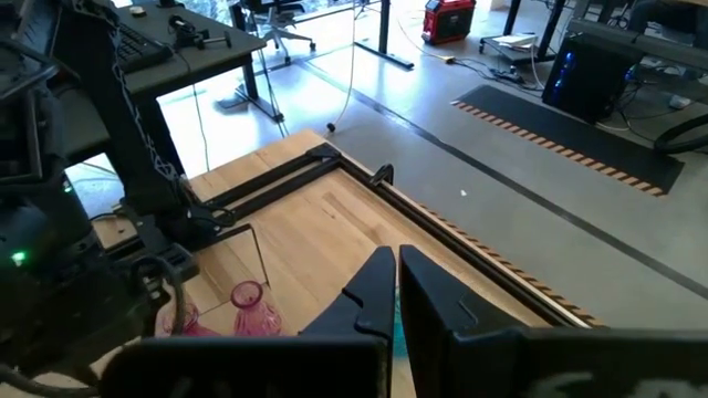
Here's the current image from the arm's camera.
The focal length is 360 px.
Operator: Depth to the spot at (x=518, y=24), please. (in m)
Robot: 3.918 m
Operator: What's the range from the camera to the spot at (x=291, y=240)? (in m)
Robot: 0.692 m
Operator: Let me know the depth of the spot at (x=128, y=122). (in m)
Robot: 0.497 m
